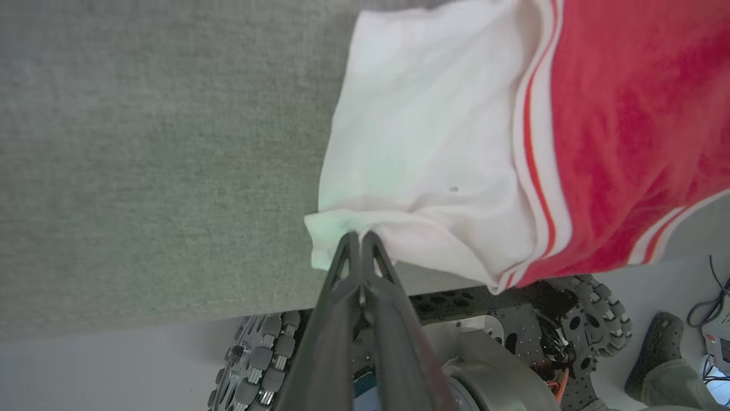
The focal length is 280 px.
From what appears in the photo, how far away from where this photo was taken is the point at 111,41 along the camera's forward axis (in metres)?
0.085

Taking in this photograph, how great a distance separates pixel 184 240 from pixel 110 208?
2.7 cm

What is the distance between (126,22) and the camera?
8.5cm

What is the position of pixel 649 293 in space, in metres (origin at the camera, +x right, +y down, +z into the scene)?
(0.701, 0.243, 0.655)

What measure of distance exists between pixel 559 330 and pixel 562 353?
0.058 metres

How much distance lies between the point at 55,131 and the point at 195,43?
0.056 meters

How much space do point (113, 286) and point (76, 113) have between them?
0.210ft

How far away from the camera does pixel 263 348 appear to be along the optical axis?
28.3 cm

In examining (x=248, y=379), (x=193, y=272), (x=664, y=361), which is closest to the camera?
(x=193, y=272)

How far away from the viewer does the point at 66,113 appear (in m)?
0.088

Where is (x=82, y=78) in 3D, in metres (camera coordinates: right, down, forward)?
(-0.091, -0.038, 0.087)

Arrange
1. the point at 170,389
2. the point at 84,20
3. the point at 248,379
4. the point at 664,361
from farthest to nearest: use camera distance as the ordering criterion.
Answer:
the point at 664,361 → the point at 170,389 → the point at 248,379 → the point at 84,20

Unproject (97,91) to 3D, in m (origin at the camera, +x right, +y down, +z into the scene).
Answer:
(-0.087, -0.034, 0.088)

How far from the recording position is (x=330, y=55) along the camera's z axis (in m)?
0.098

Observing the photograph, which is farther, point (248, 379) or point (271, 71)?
point (248, 379)

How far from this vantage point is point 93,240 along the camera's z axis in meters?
0.098

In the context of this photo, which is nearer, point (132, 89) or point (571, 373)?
point (132, 89)

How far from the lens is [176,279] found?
4.34 inches

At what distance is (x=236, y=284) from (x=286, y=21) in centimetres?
10.3

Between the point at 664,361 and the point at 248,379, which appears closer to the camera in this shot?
the point at 248,379

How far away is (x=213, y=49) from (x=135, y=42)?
0.024 meters

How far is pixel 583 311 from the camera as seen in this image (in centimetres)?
42.6

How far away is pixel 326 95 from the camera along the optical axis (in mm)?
102
